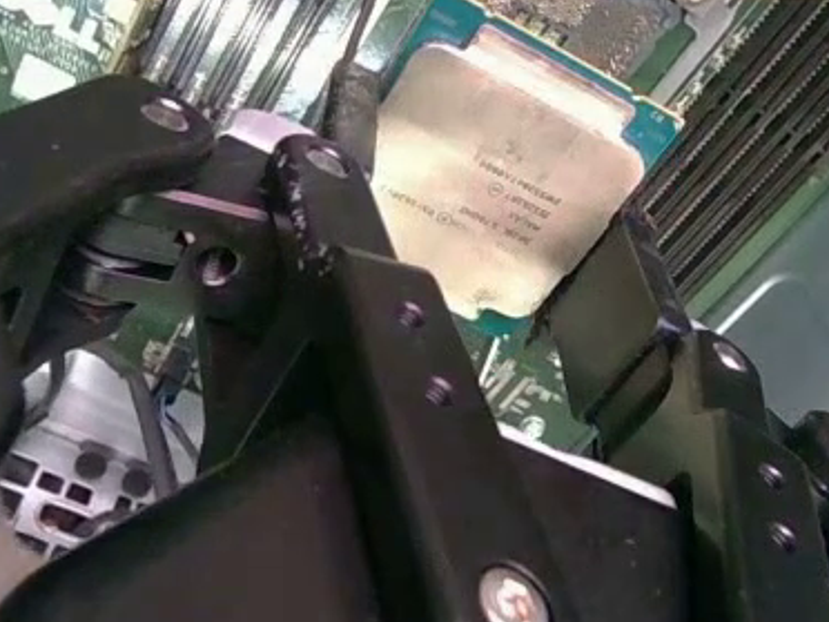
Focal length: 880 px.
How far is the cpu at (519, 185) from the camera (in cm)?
14.7
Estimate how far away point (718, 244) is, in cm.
23.9
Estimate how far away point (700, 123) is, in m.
0.22
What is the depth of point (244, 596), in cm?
6.1
